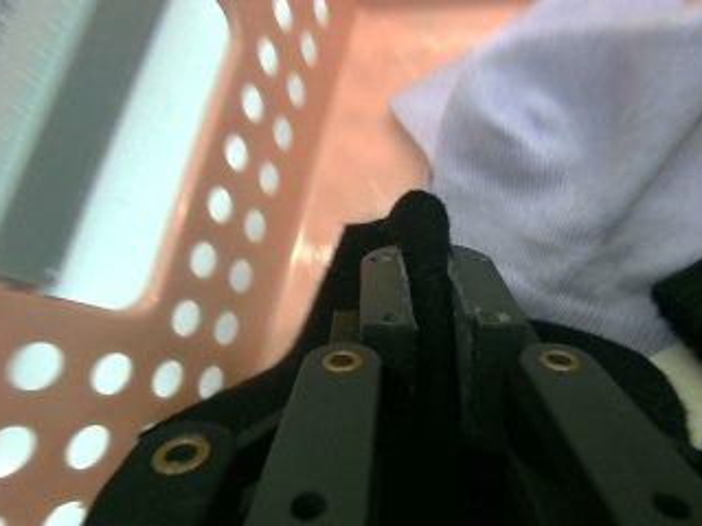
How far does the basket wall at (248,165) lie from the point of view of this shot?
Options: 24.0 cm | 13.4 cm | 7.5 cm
13.4 cm
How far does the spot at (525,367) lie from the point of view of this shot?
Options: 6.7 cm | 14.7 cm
6.7 cm
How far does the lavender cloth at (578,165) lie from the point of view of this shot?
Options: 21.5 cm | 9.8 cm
9.8 cm
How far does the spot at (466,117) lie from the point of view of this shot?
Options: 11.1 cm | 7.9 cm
11.1 cm
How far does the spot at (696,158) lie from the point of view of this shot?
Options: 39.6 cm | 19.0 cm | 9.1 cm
9.1 cm
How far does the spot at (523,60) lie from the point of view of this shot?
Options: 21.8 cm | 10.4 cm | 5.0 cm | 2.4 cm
10.4 cm
